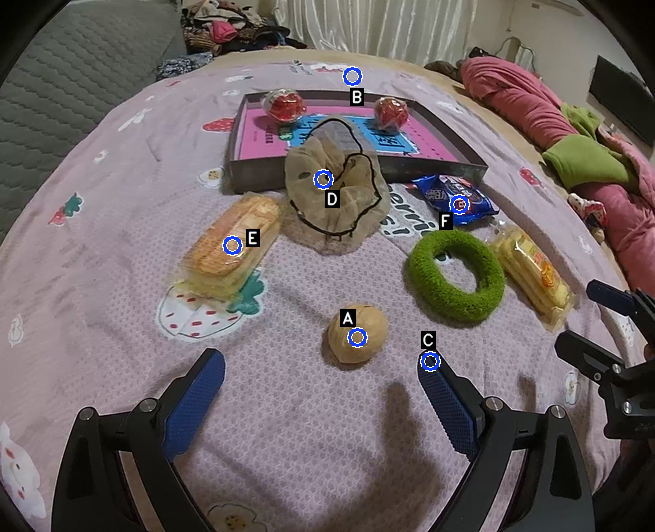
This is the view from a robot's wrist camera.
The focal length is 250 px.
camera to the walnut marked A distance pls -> It's roughly 5.1 inches from the lens.
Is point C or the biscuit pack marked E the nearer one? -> Point C is in front.
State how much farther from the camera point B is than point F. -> Point B sits 11.2 inches further back.
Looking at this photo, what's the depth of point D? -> The depth is 6.9 inches.
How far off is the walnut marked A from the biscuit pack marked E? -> About 3.6 inches, straight-line.
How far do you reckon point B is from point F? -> The distance is about 21.0 inches.
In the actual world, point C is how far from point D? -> Somewhere around 5.6 inches.
